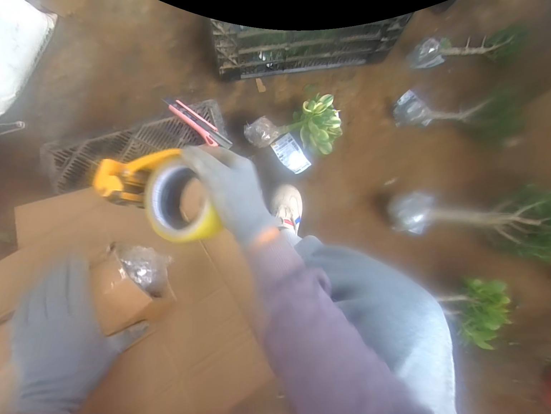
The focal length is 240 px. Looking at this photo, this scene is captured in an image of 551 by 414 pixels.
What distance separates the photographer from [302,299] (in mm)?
227

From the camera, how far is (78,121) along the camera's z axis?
2.654 feet

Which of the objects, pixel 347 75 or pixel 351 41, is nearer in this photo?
pixel 351 41

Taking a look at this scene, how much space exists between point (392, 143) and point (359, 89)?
22.0cm

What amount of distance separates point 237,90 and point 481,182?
104.7 centimetres

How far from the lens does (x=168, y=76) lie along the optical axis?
81.1 centimetres

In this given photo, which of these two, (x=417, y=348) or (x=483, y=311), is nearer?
(x=417, y=348)

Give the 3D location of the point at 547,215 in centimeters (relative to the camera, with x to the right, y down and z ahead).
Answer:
(80.7, 2.4, 72.5)

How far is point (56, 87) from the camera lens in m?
0.82

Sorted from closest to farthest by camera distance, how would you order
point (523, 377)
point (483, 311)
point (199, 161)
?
point (199, 161)
point (483, 311)
point (523, 377)

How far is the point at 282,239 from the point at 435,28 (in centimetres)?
120.5

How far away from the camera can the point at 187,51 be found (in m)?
0.85

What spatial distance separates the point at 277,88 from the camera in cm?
83.4

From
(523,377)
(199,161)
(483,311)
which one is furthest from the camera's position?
(523,377)

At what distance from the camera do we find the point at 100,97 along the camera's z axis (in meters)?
0.82

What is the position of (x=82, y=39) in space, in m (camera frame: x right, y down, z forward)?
(-0.687, -0.596, 0.872)

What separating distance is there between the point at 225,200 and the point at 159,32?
94.8 cm

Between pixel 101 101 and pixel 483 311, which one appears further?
pixel 101 101

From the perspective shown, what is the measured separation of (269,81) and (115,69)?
1.761 ft

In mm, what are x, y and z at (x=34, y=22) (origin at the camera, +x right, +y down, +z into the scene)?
(-773, -591, 786)

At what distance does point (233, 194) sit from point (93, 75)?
93.2 centimetres

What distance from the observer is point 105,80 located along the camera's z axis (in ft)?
2.73

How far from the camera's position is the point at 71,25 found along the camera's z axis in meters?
0.88
